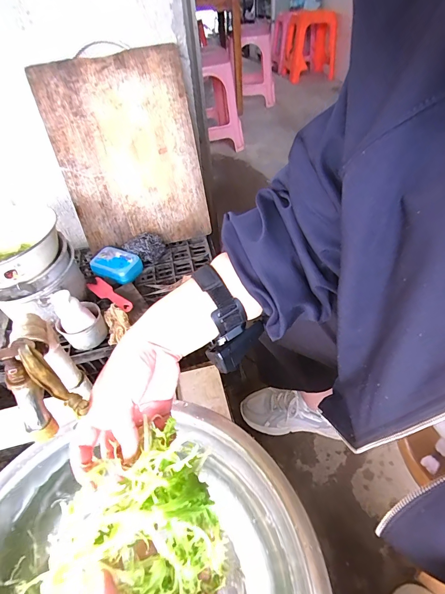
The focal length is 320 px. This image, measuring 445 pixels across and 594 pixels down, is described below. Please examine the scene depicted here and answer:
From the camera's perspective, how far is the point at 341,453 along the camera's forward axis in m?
0.704

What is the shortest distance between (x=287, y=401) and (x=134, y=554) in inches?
19.60

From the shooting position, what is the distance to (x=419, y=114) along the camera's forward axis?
163mm

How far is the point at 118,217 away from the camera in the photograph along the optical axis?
778mm

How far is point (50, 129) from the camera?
67.7cm

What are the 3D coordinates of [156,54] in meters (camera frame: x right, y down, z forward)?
(-0.133, -0.487, 0.646)

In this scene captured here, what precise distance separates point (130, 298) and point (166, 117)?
40.3 centimetres

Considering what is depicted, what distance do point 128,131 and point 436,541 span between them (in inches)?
31.29

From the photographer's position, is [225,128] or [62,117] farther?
[225,128]

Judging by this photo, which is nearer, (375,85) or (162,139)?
(375,85)

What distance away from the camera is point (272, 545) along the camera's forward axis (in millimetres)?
344

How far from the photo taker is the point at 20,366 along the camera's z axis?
0.811 ft

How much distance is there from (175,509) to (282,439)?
21.92 inches

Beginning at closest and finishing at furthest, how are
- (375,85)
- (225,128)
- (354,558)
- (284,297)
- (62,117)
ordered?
(375,85) < (284,297) < (354,558) < (62,117) < (225,128)

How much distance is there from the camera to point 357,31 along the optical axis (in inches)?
7.62

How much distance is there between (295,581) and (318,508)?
1.194ft

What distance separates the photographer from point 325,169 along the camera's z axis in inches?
9.92

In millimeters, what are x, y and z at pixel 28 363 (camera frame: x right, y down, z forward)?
(-147, 50, 243)

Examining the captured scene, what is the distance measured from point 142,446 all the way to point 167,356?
0.083m

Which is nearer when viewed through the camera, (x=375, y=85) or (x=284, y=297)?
(x=375, y=85)

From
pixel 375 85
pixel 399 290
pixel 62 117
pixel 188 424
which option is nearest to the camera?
pixel 375 85

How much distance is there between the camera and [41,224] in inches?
35.36

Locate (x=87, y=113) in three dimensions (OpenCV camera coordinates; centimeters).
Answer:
(-28.4, -38.5, 67.6)
